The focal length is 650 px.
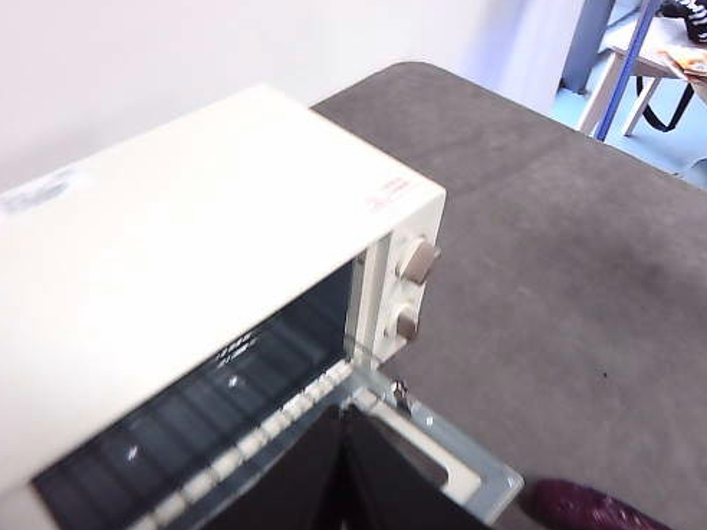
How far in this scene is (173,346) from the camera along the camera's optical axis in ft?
1.19

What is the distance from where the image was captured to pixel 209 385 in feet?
1.84

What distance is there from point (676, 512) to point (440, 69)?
73.7 cm

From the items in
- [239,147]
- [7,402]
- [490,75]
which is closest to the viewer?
[7,402]

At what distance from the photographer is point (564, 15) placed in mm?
1479

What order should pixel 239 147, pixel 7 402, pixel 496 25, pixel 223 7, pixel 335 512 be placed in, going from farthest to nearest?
pixel 496 25, pixel 223 7, pixel 239 147, pixel 7 402, pixel 335 512

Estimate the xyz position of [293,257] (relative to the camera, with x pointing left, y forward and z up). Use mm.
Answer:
(39, 421, 5)

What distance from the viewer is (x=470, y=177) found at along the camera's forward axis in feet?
2.79

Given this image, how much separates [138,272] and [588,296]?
0.49m

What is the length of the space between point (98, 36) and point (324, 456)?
645 mm

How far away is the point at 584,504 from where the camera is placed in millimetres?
497

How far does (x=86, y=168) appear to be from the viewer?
0.47m

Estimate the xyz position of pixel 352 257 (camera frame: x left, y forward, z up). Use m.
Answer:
(0.001, 0.432, 0.005)

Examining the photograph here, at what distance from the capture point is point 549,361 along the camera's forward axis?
64.1 cm

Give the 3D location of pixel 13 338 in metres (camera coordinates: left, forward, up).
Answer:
(0.189, 0.361, -0.041)

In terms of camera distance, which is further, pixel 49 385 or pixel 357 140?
pixel 357 140

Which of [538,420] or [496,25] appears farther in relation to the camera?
[496,25]

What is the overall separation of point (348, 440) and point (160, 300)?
0.983 feet

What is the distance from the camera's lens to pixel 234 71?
0.81 metres

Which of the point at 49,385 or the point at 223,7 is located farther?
the point at 223,7

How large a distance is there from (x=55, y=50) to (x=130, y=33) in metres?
0.08

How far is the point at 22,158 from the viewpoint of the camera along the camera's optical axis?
64.7cm

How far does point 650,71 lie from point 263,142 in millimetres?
1671
